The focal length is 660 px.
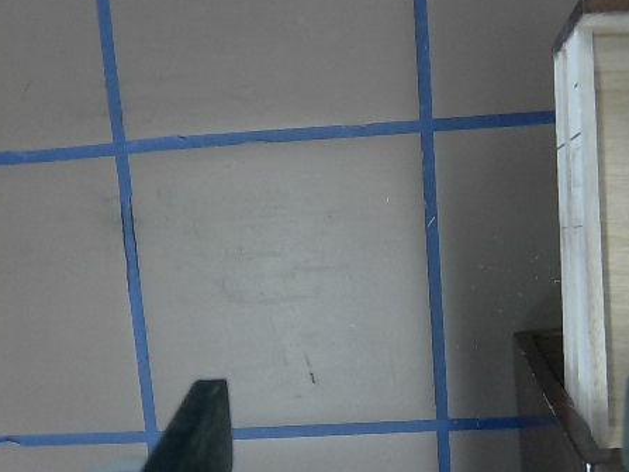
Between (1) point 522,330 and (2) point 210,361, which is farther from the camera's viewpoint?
(2) point 210,361

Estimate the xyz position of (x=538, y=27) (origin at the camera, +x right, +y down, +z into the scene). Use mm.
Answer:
(164, -153, 467)

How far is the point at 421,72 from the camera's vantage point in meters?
0.48

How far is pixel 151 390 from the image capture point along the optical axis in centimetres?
55.0

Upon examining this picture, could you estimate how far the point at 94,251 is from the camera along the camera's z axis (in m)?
0.54

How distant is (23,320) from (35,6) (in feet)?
0.81

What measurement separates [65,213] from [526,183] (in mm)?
361

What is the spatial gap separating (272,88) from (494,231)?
0.660 ft

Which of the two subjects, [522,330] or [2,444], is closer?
[522,330]

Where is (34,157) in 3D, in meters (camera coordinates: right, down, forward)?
(-0.218, -0.062, 0.538)

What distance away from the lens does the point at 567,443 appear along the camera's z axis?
321 millimetres

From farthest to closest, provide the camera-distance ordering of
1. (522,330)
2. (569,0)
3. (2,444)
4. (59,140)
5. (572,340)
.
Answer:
(2,444) → (59,140) → (522,330) → (569,0) → (572,340)

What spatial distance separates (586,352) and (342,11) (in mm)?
299

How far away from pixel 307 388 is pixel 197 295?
114mm

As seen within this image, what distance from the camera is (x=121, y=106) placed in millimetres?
522

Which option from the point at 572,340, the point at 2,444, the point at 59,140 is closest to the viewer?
the point at 572,340

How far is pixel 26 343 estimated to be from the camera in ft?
1.84

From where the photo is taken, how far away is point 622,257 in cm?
36.8

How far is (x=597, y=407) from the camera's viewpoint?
33.1 centimetres

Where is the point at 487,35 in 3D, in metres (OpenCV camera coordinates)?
(0.127, -0.148, 0.473)

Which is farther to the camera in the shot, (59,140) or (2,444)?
(2,444)

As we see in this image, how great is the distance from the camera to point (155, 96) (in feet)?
1.70

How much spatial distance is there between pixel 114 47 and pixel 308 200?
0.618 ft
